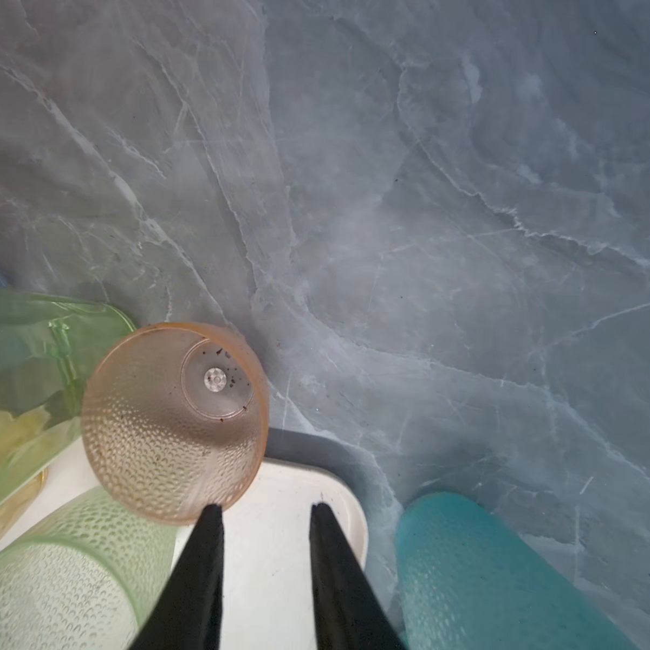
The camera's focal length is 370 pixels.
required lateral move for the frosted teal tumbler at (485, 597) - right
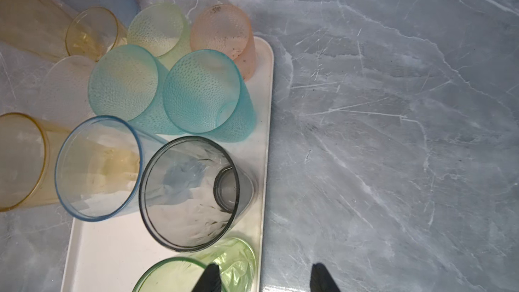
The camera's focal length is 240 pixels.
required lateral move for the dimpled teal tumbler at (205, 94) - left
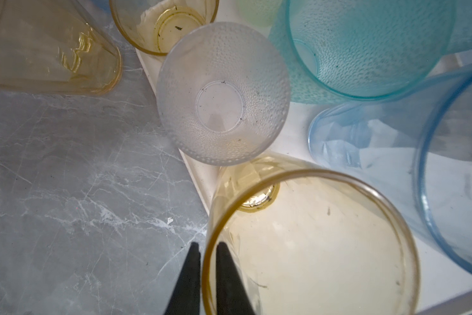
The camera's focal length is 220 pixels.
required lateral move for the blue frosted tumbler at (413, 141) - right
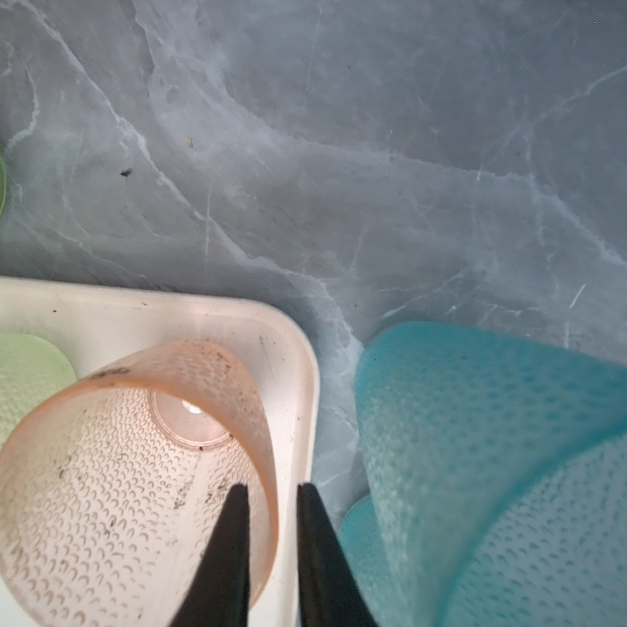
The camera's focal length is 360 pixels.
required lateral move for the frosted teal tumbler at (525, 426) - right
